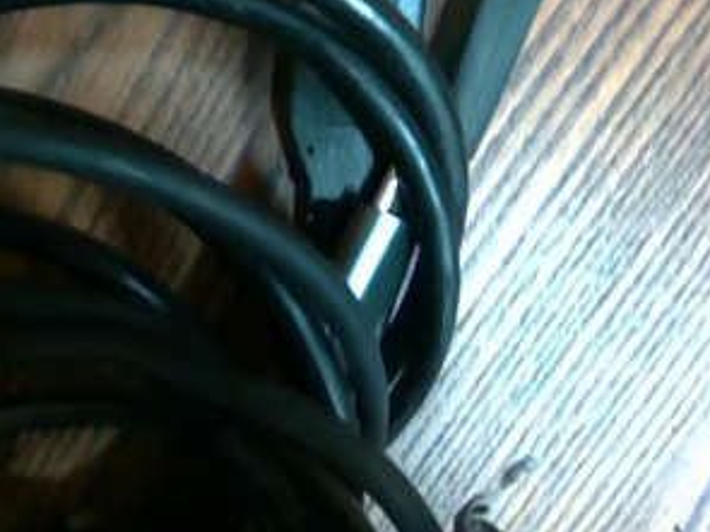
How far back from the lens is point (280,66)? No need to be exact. 10 centimeters
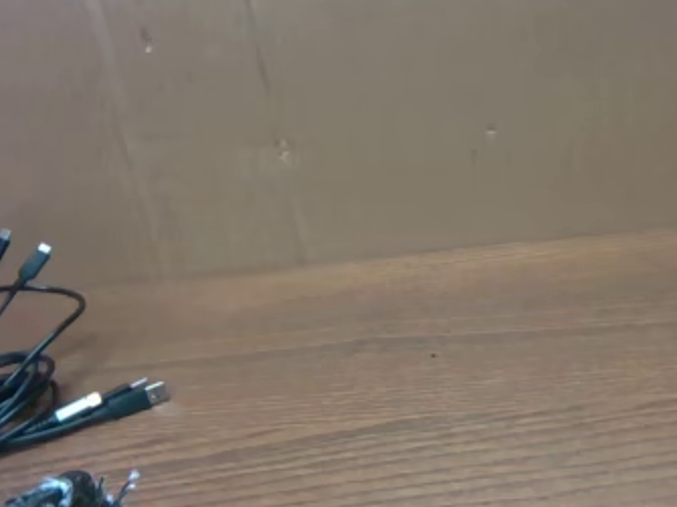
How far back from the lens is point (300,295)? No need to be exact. 60 centimeters
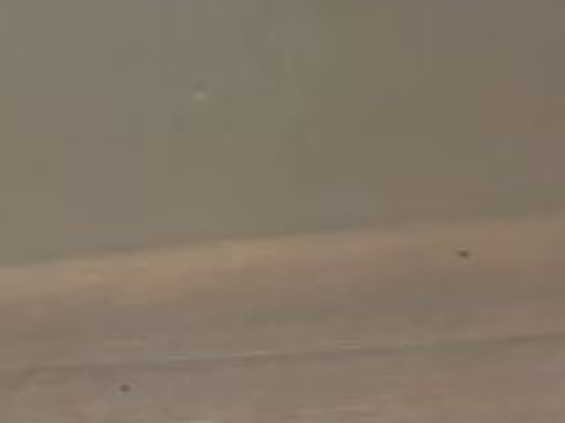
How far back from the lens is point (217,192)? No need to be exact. 62 centimeters
